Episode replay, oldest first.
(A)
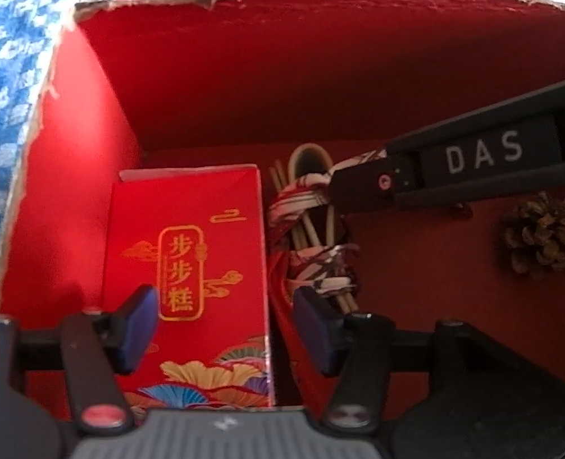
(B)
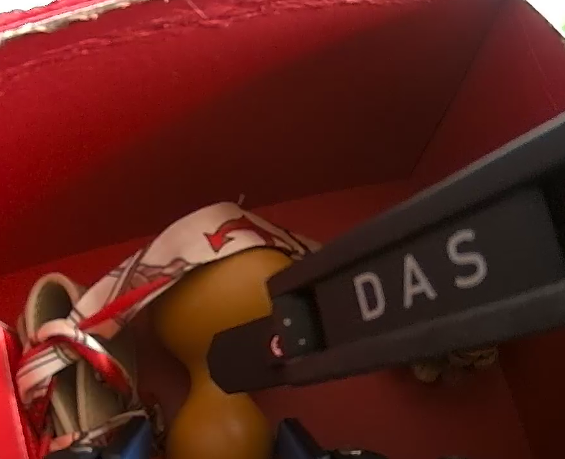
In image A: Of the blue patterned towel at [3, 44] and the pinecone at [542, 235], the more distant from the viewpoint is the blue patterned towel.
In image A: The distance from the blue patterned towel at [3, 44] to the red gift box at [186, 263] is 368 mm.
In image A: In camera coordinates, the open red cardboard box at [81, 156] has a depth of 172 mm.
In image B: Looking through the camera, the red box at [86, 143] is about 154 mm away.
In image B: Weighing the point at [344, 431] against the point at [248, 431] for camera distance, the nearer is the point at [248, 431].
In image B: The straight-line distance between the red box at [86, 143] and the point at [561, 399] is 216 mm.
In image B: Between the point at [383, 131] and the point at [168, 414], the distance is 154 mm.
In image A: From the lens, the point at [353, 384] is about 75 mm away.
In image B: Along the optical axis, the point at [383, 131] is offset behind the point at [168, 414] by 53 mm.
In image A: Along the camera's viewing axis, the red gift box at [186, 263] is 196 mm out.
